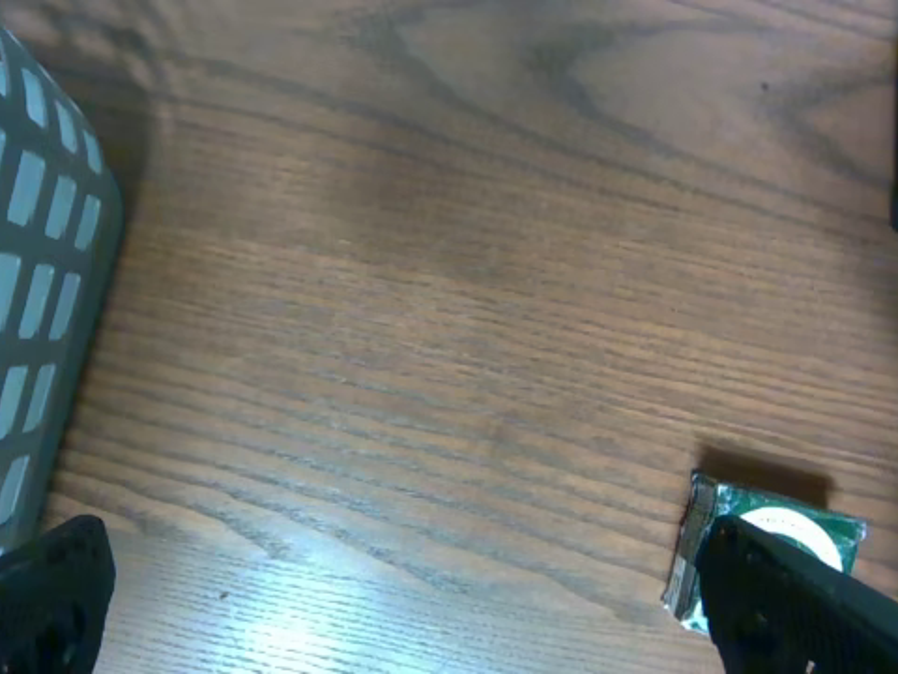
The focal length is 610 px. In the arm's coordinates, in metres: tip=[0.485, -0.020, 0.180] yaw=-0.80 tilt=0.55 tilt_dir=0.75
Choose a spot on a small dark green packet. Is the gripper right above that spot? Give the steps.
Small dark green packet: at (825, 532)
Going straight down, the gripper lands at: (392, 448)
Offset right in the picture ≈ 0.179 m
Offset up in the picture ≈ -0.031 m
Picture right, in the arm's axes = (cos(yaw), sin(yaw)) = (cos(-0.80), sin(-0.80)) = (0.697, -0.717)
Picture up, in the arm's axes = (-sin(yaw), cos(yaw)) = (0.717, 0.697)
Move = offset right × picture right + offset up × picture up = 0.179 × (0.697, -0.717) + (-0.031) × (0.717, 0.697) = (0.103, -0.150) m
Target = tip + move = (0.485, -0.020) + (0.103, -0.150) = (0.588, -0.170) m
Length of the move = √(0.103² + (-0.150)²) = 0.182 m
Lined up (within 0.02 m)? 0.182 ≥ 0.02, so no
